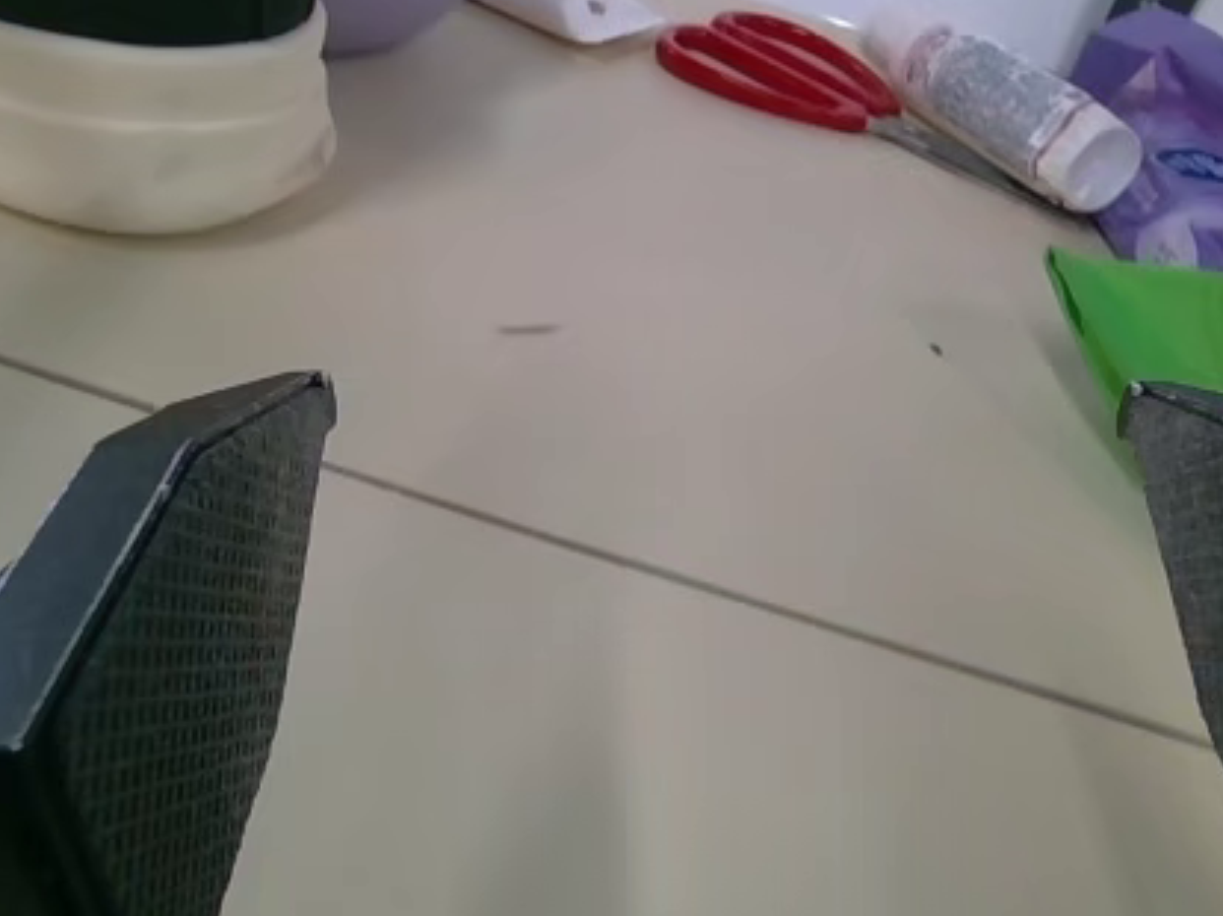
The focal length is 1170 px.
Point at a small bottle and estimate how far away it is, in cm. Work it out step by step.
Position in the image: (997, 101)
Endpoints: (973, 150), (1027, 59)
Size in pixels = sqrt((1027 - 973)^2 + (150 - 59)^2) = 106 px
Actual size ≈ 4.1 cm
Depth = focal length * actual size / size in pixels = 1170 * 4.1 / 106 = 45.3 cm
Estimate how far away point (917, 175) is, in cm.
45.0
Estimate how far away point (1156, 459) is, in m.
0.096
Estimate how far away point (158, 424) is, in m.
0.079
